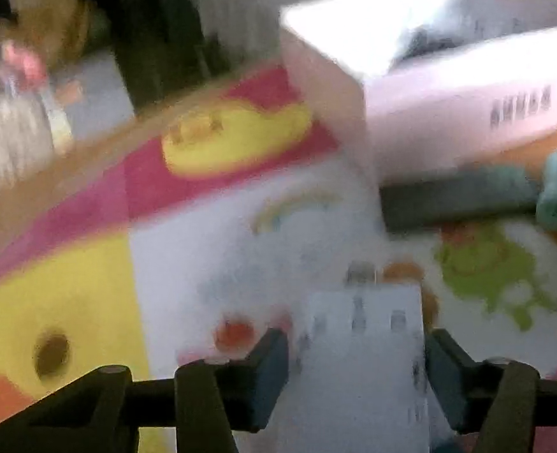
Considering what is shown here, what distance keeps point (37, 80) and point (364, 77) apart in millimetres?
740

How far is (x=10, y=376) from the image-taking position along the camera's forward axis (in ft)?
0.697

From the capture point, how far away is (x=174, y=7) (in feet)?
6.617

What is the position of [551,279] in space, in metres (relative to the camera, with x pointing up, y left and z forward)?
(-0.024, -0.119, 0.183)

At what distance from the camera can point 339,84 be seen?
10.36 inches

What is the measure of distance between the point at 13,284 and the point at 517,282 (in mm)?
294

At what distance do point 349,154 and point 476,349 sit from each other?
161mm

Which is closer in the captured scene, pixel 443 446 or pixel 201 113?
pixel 443 446

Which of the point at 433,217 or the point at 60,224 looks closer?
the point at 433,217

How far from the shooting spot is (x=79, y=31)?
5.905 feet

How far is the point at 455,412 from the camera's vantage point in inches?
3.88

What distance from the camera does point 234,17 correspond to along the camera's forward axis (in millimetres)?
1483

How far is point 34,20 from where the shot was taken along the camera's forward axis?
1.976m

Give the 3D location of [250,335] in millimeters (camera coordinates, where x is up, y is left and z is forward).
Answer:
(-47, 13, 205)

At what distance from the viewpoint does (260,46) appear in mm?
1342

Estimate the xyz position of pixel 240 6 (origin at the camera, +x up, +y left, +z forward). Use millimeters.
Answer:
(687, 138, 1390)

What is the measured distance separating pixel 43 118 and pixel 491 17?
61.1 cm

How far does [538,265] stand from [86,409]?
190 mm

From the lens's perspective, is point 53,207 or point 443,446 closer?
point 443,446

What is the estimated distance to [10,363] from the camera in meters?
0.220

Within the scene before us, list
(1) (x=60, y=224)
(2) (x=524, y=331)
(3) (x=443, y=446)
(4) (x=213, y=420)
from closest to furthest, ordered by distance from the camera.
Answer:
1. (4) (x=213, y=420)
2. (3) (x=443, y=446)
3. (2) (x=524, y=331)
4. (1) (x=60, y=224)

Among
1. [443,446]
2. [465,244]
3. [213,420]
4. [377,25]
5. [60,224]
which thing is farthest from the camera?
[377,25]

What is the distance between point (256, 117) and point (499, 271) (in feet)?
0.808
